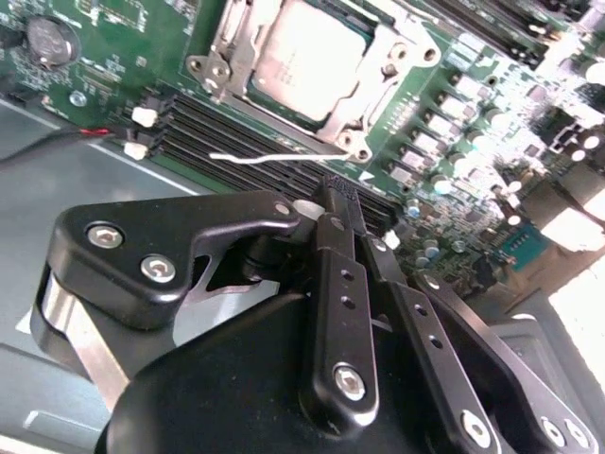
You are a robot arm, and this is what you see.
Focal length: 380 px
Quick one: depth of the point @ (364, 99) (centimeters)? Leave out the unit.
17.6
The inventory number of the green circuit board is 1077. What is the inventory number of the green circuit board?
The inventory number of the green circuit board is 1077.
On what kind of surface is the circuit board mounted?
The circuit board is mounted on a grey, metallic-looking surface.
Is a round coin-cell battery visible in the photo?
Yes, it is.
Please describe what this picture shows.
The picture shows a black multi-fingered robotic gripper in front of a green computer motherboard with a processor socket, black memory slots and numerous small electronic components.
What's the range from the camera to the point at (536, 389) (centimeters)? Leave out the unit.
8.9
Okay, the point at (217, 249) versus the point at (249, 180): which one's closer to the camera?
point at (217, 249)
